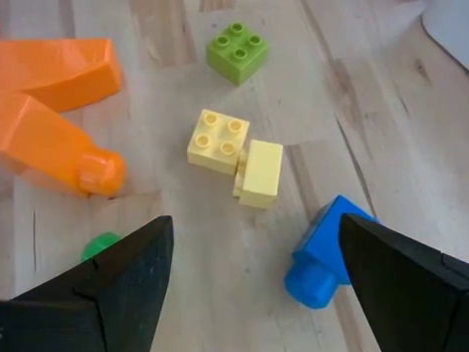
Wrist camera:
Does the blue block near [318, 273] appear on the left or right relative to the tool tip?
Going by the photo, right.

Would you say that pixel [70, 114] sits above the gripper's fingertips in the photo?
Yes.

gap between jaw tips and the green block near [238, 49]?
roughly 15.5 centimetres

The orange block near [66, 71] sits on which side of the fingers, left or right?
Left!

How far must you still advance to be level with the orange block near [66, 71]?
About 11.1 centimetres.

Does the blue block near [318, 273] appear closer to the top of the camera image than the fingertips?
No.

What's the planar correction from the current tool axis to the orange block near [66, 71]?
Go 11.4 centimetres to the left and 4.7 centimetres up.

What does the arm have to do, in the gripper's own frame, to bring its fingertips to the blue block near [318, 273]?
The fingertips will meet the blue block near [318, 273] after a gripper-frame move of 3.3 centimetres to the right, 4.9 centimetres down and 4.3 centimetres forward.

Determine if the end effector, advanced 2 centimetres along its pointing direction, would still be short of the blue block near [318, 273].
Yes

